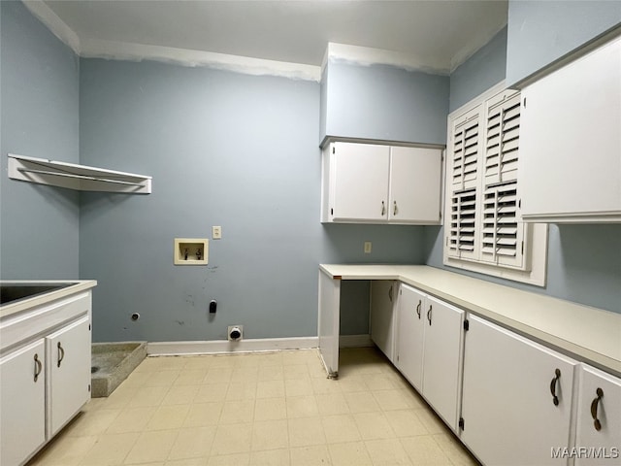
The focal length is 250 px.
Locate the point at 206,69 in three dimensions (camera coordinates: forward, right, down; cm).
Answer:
(233, -98, -154)

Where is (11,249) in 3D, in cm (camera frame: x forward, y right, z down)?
(165, -199, 11)

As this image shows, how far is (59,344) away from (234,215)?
146 cm

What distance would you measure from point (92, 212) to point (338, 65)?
2.55 m

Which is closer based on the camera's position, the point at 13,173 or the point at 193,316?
the point at 13,173

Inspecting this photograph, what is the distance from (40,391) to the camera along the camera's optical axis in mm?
1237

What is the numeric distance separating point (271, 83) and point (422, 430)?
3022mm

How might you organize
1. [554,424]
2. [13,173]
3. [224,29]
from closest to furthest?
[554,424], [13,173], [224,29]

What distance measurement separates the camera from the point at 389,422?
5.19 ft

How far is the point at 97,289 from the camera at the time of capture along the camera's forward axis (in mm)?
2283

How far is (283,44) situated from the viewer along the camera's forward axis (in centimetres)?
220

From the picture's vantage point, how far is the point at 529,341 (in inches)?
39.2

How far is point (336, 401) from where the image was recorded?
69.9 inches

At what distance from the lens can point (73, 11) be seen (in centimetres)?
190

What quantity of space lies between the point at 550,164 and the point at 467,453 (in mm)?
1581

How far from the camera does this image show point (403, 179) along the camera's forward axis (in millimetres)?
2369

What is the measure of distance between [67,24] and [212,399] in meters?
3.18

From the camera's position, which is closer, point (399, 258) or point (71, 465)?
point (71, 465)

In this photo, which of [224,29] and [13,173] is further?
[224,29]

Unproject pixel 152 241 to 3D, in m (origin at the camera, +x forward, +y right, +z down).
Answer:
(2.33, -1.48, 0.08)

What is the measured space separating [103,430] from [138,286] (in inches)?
44.8

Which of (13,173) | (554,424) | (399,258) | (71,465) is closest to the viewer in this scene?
(554,424)

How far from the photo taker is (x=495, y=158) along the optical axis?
1.80 meters
